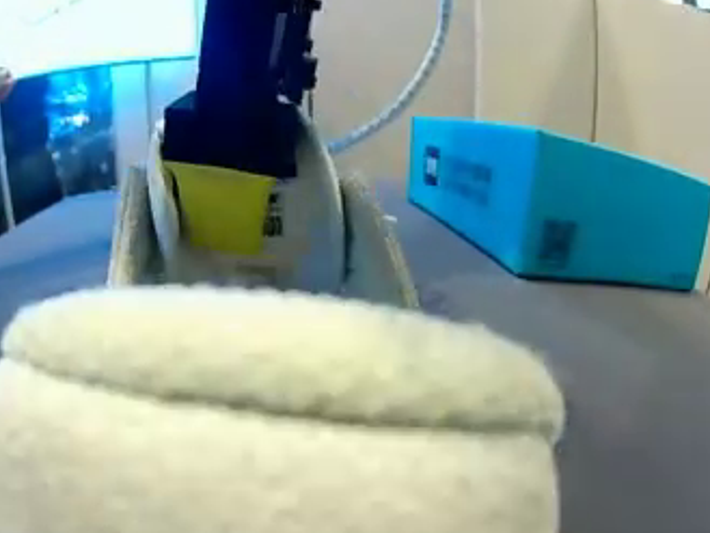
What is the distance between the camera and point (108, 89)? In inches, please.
69.2 in.

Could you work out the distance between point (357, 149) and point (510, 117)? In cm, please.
68.8 cm.

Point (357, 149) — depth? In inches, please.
74.0 in.

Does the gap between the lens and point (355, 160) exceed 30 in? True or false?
True.

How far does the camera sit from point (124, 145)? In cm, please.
183.7 cm.

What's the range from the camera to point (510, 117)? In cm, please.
184.1 cm.

